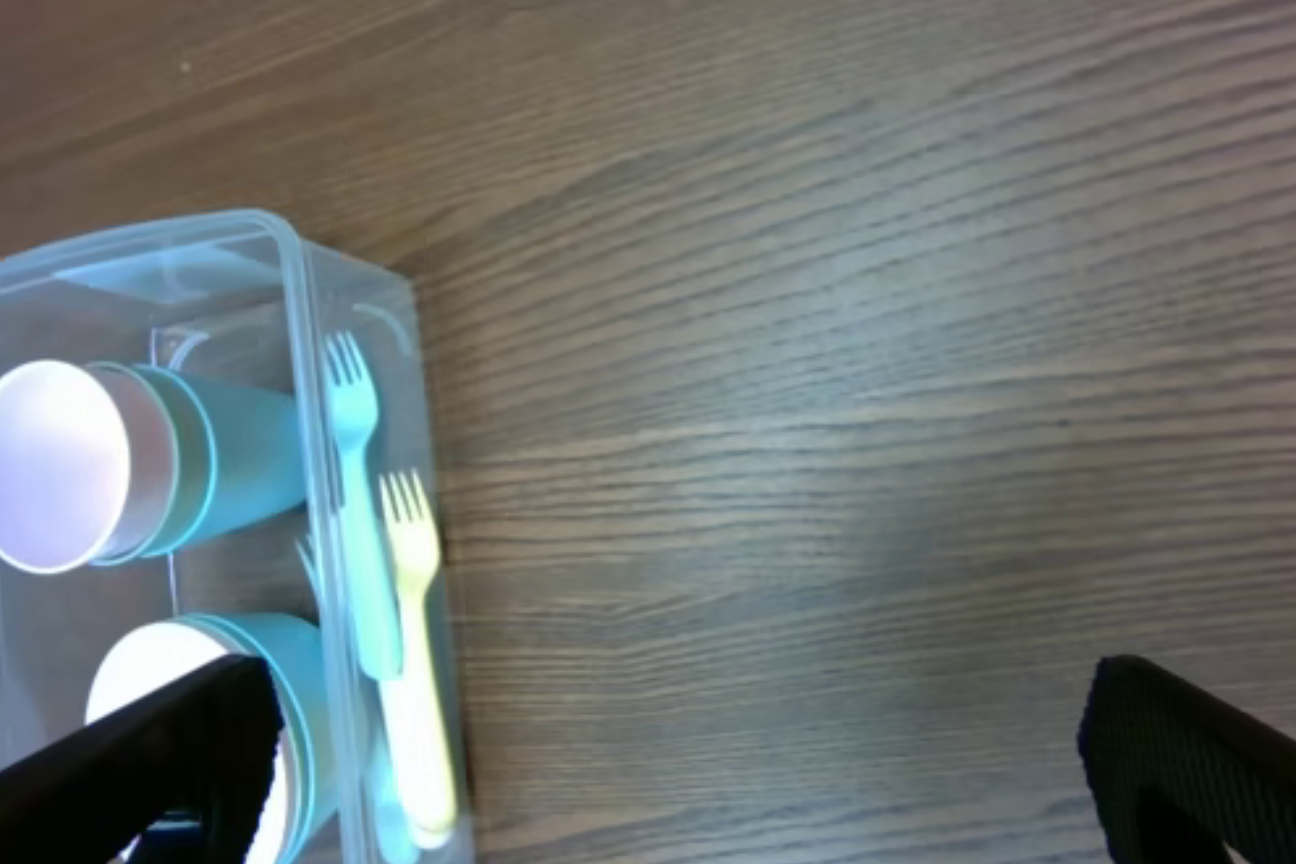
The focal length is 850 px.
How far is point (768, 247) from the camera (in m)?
0.356
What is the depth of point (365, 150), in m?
0.411
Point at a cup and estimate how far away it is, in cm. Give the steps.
Location: (66, 467)
Opposite edges: (70, 365), (70, 569)
Apparent size = 569 − 365 = 204 px
Physical size ≈ 7.2 cm
Depth = focal length × physical size / apparent size = 850 × 7.2 / 204 = 30.0 cm
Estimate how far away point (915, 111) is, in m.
0.341
